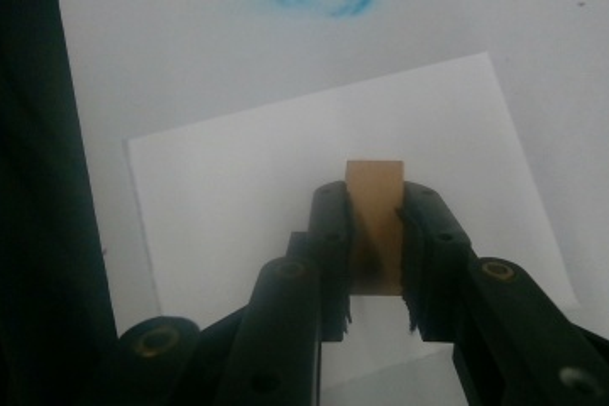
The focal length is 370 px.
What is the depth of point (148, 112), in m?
0.14
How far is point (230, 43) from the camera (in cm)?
14.6
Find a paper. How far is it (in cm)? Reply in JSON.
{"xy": [241, 193], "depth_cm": 13.7}
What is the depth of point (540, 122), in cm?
14.9
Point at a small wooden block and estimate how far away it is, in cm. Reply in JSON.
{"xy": [374, 222], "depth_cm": 9.8}
